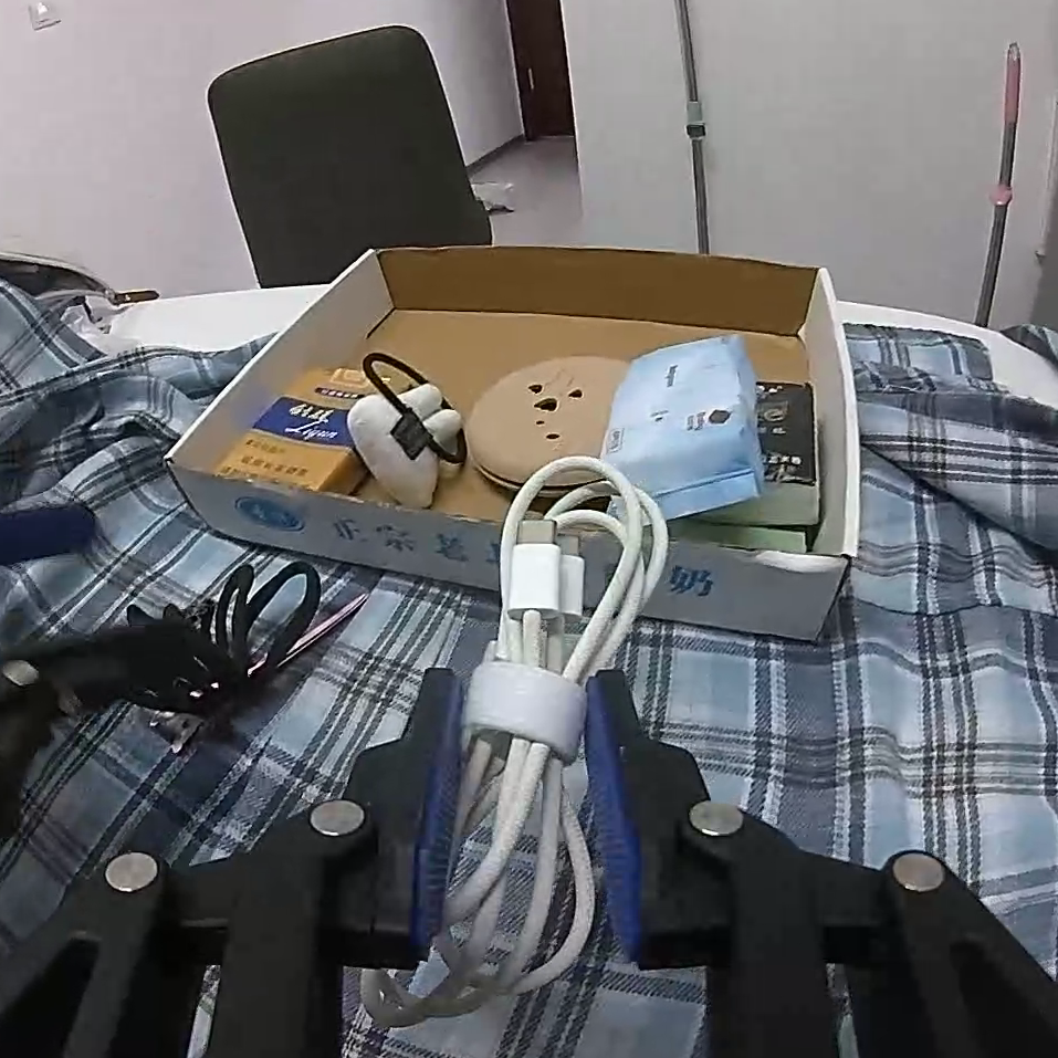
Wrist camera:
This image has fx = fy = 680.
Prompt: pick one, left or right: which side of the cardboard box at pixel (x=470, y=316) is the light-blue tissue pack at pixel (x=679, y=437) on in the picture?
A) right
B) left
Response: A) right

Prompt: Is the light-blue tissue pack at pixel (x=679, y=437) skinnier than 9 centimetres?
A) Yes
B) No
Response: A) Yes

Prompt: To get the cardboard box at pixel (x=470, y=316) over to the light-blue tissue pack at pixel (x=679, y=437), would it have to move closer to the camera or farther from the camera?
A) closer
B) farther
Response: A) closer

